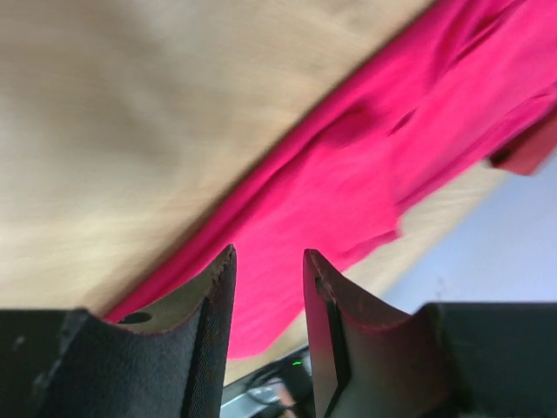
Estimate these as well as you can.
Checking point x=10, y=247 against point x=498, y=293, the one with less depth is point x=10, y=247.
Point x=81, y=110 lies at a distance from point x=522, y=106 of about 33.3 cm.
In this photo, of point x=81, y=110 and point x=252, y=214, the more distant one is point x=252, y=214.
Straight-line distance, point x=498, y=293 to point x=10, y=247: 78.2 cm.
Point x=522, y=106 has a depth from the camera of 29.0 cm.
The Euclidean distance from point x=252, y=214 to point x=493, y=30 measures 16.3 cm.
